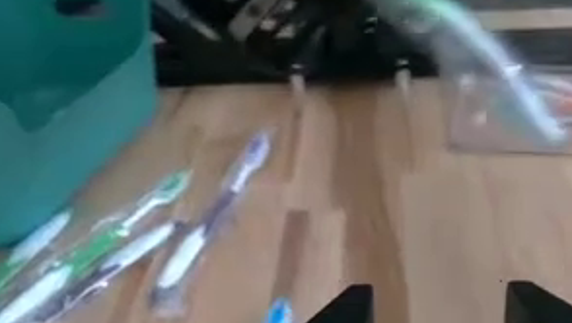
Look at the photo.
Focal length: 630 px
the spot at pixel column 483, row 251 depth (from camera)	16 in
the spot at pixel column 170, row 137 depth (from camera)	23 in
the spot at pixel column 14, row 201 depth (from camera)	18 in
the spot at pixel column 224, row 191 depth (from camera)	20 in
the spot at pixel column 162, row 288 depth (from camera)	17 in
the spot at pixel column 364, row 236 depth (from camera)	17 in
